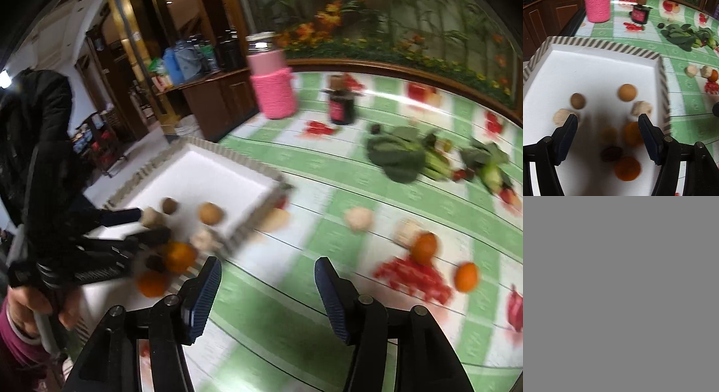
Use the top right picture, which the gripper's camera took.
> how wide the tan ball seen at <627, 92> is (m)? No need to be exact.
0.03 m
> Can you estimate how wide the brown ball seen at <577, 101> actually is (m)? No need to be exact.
0.02 m
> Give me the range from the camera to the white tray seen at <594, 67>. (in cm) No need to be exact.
21 cm
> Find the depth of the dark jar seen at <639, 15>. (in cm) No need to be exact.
31 cm
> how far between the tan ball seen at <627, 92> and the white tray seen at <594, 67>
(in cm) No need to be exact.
8 cm
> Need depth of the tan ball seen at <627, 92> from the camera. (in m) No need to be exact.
0.16 m
